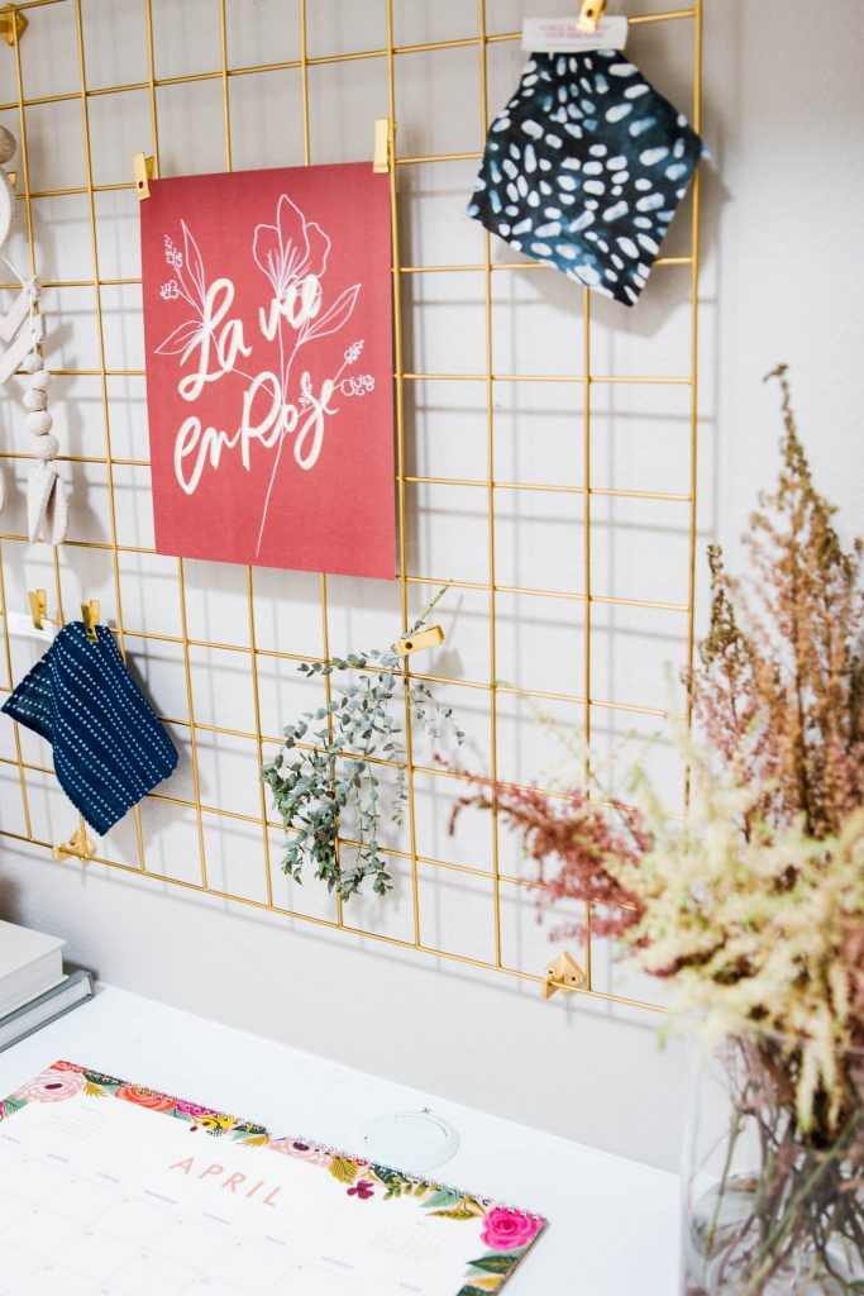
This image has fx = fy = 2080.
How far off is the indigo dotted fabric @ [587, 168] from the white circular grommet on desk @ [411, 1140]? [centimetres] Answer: 63.1
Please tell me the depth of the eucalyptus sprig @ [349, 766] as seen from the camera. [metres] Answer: 1.388
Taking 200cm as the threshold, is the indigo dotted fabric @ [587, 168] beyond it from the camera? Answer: no
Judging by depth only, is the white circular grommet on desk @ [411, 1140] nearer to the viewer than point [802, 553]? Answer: no
